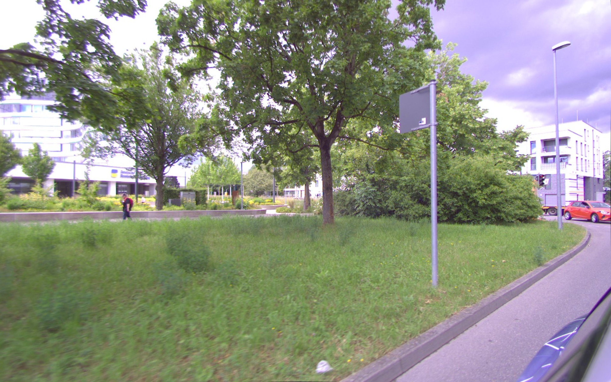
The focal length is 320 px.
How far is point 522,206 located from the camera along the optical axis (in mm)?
17003

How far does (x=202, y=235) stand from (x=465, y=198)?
13080 mm

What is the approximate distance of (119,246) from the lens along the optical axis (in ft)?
25.4

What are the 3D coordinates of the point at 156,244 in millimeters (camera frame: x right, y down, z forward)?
(-3561, 1358, 7757)

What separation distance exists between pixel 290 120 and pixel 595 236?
41.7 ft

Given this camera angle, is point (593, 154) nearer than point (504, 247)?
No

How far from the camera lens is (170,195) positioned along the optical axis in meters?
24.6

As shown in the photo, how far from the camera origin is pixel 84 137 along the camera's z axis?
19.8 m

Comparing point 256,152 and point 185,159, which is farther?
point 185,159

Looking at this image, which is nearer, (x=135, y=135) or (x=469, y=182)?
(x=469, y=182)

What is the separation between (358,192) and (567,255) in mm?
11653

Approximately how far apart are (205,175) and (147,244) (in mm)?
36621

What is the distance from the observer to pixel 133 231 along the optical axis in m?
10.4

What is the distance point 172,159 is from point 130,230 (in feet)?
41.6

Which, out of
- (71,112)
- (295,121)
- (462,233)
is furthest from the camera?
(295,121)

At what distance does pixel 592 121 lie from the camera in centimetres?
6208

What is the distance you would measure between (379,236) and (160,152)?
697 inches

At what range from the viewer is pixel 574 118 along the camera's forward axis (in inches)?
2375

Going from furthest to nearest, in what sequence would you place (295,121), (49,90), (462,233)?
1. (295,121)
2. (462,233)
3. (49,90)

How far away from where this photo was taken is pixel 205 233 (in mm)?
9760

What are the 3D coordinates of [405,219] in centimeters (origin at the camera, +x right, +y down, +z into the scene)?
(582, 171, 1762)

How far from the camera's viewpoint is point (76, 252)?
6.94 metres

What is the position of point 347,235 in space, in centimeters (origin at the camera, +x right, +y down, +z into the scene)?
(126, 124, 852)
